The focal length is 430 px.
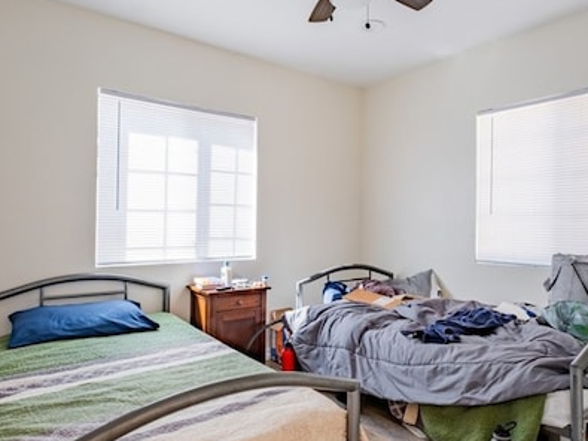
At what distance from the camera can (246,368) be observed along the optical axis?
2133 millimetres

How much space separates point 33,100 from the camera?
119 inches

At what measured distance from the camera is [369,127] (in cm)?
469

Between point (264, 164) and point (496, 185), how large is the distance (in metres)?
2.07

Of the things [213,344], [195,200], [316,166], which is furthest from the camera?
[316,166]

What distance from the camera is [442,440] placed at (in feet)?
7.51

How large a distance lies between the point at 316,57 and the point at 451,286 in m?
2.41

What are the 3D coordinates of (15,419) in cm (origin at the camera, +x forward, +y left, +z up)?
(162, 100, -72)

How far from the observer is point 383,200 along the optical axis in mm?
4500

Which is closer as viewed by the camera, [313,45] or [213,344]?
[213,344]

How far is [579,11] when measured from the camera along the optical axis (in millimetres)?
2907

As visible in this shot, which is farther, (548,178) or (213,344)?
(548,178)

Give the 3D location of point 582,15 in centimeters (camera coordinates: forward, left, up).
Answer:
(292, -205, 145)

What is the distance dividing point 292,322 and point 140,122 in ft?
6.41

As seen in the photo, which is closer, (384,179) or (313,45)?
(313,45)

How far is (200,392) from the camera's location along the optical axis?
1112 mm

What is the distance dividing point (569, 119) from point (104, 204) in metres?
3.49

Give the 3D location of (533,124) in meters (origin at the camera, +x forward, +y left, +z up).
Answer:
(3.26, -1.89, 0.75)

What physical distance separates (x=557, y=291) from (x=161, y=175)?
3068 millimetres

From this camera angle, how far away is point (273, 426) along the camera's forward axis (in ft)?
4.87

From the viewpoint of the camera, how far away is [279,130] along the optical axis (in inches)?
165

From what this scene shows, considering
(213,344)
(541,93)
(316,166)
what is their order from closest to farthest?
(213,344) < (541,93) < (316,166)

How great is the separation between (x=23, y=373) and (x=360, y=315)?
75.5 inches
